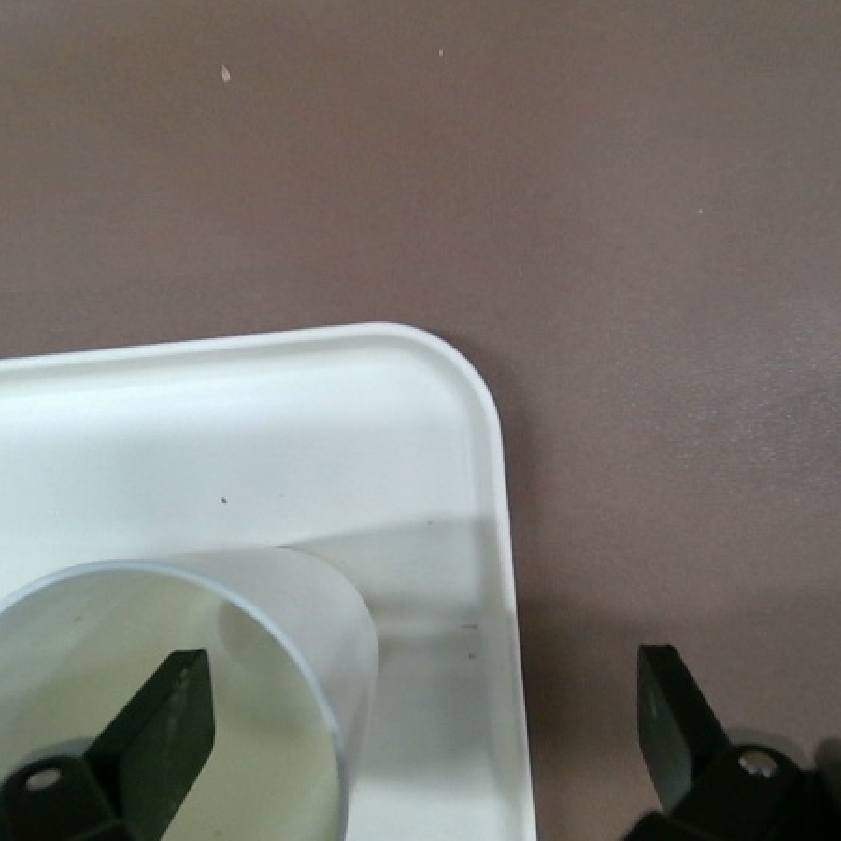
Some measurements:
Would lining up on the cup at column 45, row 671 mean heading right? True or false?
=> False
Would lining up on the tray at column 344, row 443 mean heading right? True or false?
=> False
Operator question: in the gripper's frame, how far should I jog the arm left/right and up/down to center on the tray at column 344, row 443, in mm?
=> 24mm left / 41mm up
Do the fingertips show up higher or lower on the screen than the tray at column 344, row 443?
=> Lower
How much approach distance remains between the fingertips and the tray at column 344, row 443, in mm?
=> About 44mm
